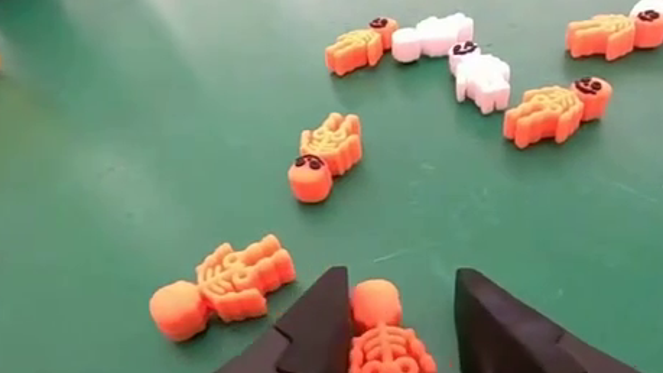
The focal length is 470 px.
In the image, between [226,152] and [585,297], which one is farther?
[226,152]

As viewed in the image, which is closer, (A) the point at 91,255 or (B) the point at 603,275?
(B) the point at 603,275

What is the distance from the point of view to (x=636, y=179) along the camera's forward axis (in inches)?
4.41

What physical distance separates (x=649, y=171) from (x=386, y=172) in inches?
2.66

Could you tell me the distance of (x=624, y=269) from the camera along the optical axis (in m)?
0.097

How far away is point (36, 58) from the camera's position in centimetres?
23.0

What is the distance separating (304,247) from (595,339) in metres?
0.068

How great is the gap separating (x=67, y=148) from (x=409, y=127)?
0.122 m

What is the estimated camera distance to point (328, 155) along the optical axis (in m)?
0.129

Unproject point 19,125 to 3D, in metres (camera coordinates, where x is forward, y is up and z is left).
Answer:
(0.191, 0.024, 0.122)

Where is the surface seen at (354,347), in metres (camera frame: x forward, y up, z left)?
(0.093, -0.033, -0.005)

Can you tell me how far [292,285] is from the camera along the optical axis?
11.1 cm

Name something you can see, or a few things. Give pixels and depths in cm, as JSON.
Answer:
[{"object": "orange skeleton", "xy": [386, 360], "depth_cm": 8.9}]

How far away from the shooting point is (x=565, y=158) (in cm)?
12.2

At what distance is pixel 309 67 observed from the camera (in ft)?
0.593

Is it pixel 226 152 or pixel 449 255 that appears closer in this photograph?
pixel 449 255

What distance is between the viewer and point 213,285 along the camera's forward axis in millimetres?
114
